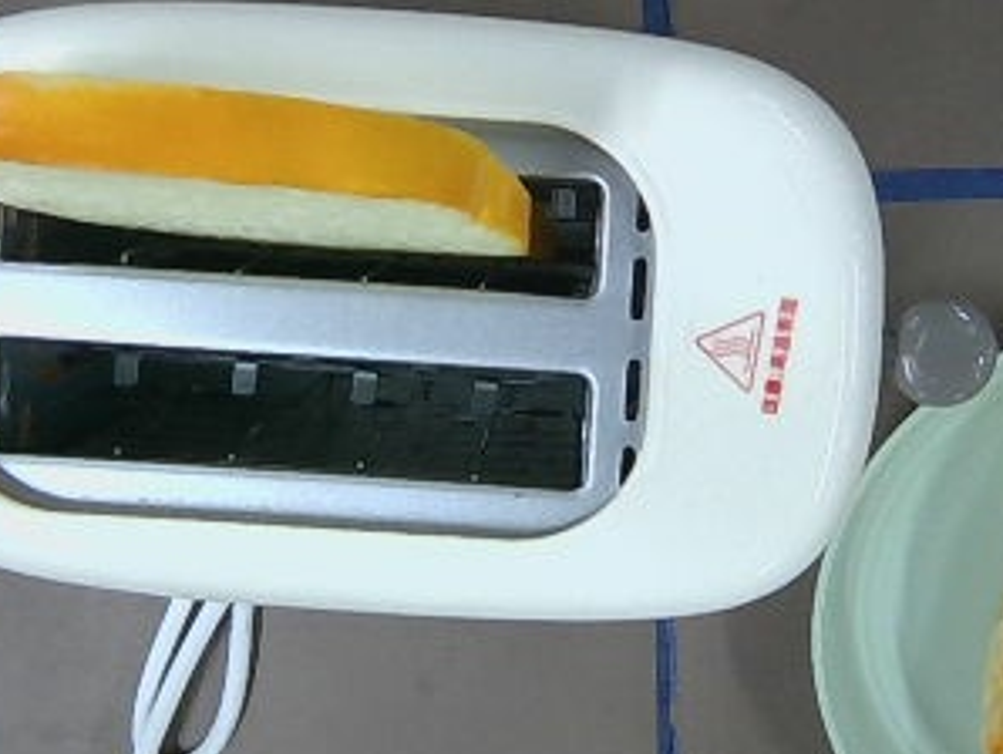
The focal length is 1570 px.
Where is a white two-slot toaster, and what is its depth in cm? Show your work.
Location: (614, 425)
Endpoints: (349, 606), (385, 11)
Size in the image = sqrt((385 - 349)^2 + (606 - 11)^2) = 596 px
True size ≈ 12.8 cm
Depth = focal length * true size / size in the image = 1570 * 12.8 / 596 = 33.7 cm
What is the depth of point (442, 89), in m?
0.327
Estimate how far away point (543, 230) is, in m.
0.344
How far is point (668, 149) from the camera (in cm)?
32.7
